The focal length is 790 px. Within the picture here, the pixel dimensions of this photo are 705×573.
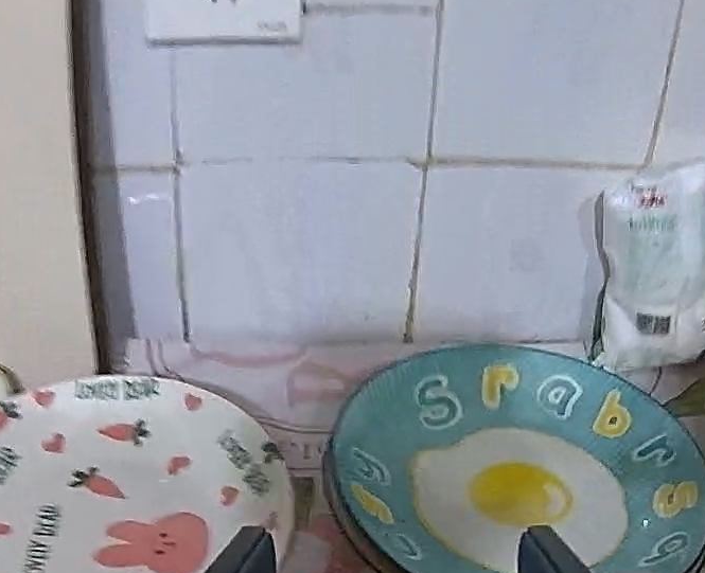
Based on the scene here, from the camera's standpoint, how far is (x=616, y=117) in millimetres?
481

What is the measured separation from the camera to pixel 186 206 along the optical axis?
0.483m

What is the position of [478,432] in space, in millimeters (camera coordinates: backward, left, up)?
(-440, -71, -82)

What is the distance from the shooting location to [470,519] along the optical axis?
379mm

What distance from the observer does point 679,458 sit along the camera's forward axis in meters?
0.398

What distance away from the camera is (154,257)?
1.637 ft

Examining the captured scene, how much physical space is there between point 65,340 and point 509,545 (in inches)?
10.99

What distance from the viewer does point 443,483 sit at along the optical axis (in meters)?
0.400

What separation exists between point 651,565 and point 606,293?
216 mm

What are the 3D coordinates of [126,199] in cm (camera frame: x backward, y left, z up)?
(-47.6, 14.0, 5.5)

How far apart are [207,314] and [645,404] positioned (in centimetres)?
28.5

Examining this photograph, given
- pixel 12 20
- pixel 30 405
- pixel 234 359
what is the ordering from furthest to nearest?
pixel 234 359, pixel 30 405, pixel 12 20

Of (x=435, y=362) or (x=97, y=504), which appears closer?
(x=97, y=504)

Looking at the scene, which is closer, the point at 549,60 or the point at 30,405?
the point at 30,405

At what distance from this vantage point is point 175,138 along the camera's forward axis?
461mm

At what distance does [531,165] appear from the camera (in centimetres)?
49.4

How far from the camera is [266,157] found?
1.552 feet

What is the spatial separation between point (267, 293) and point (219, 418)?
0.396ft

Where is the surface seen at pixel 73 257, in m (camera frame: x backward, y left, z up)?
(-0.433, 0.159, 0.018)

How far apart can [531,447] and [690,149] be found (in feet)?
0.769

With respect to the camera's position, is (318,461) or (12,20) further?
(318,461)

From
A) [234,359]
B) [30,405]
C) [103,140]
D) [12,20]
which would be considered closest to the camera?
[12,20]

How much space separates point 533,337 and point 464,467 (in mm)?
173
